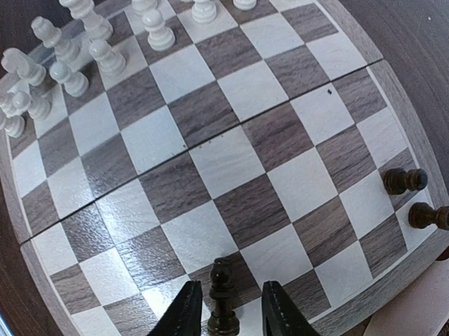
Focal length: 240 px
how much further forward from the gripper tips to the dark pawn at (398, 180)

About 3.5 cm

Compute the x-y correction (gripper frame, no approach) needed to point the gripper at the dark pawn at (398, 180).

Right by 9.3 cm, up by 3.6 cm

